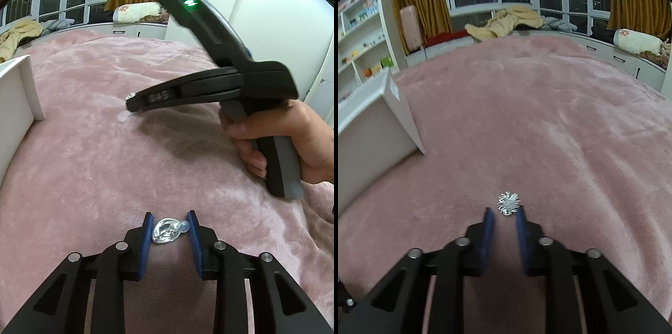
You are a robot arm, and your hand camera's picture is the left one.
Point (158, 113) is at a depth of 18.5 cm.
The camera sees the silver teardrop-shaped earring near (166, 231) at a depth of 10.6 cm.
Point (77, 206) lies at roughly 10.9 cm from the camera.
